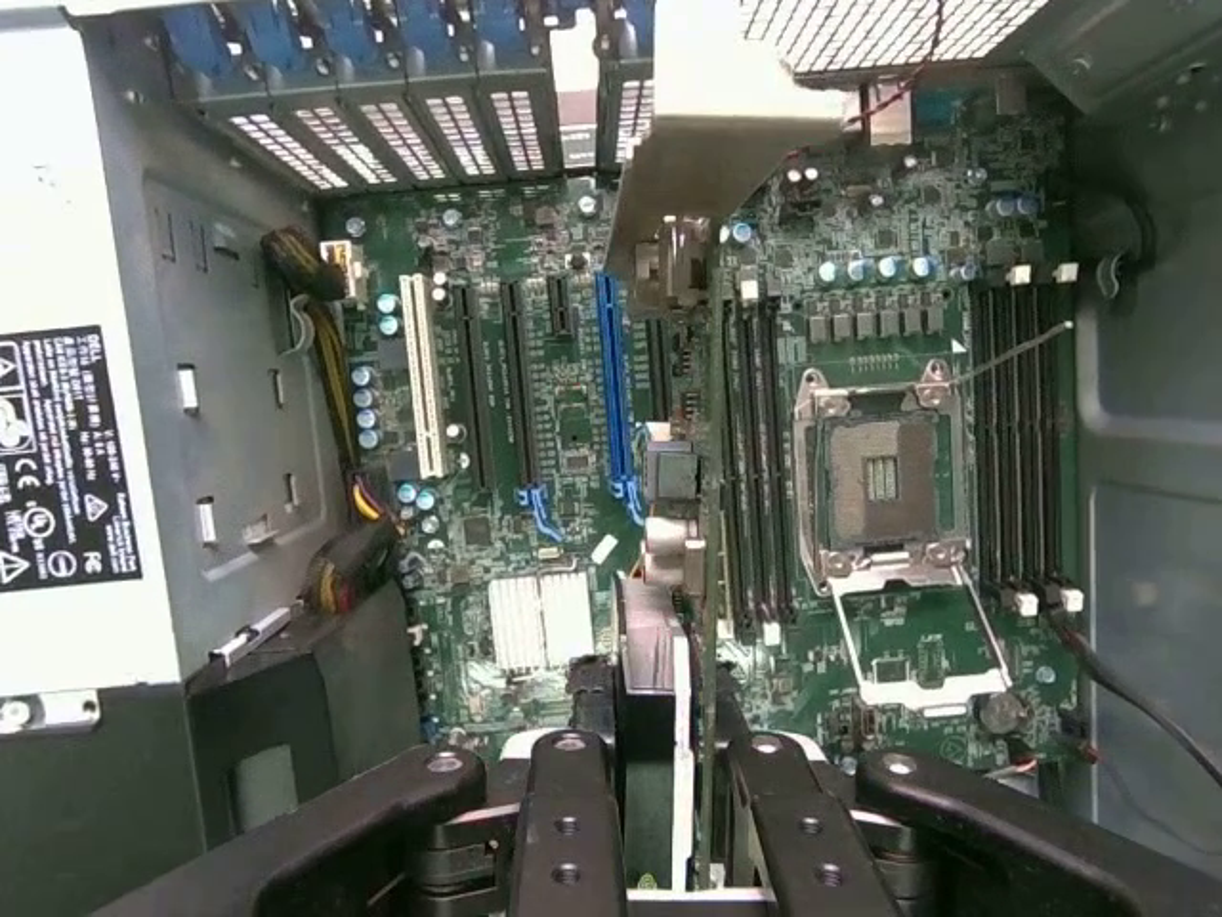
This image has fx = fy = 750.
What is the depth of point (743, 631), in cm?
33.3
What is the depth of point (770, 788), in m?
0.097
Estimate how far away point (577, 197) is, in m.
0.325
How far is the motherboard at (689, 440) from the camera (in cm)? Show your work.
Actual size ≈ 32.0 cm
Edges: (361, 453), (1074, 426)
Size in pixels = √((1074 - 361)² + (453 - 426)²) = 714 px
Distance from the camera = focal length · actual size / size in pixels = 750 · 32.0 / 714 = 33.6 cm
